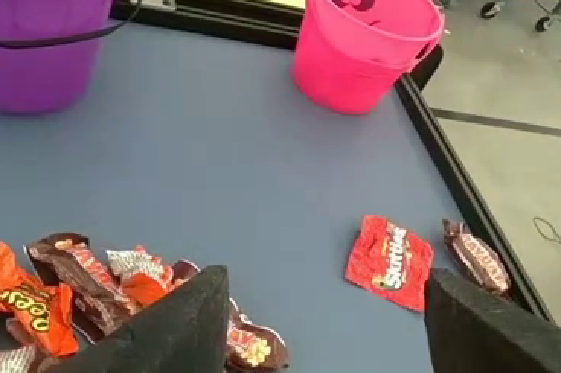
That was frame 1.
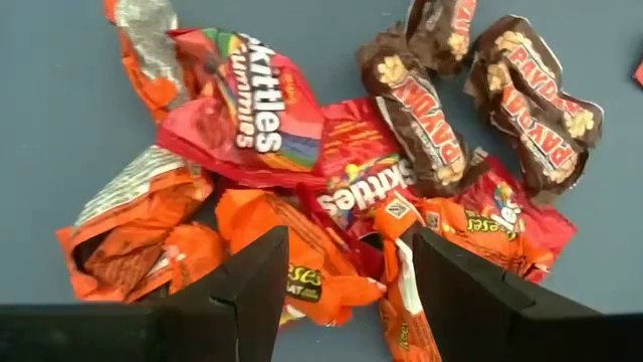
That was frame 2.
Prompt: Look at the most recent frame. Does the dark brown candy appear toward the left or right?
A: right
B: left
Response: A

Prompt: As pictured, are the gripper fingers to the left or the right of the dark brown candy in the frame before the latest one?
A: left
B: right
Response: A

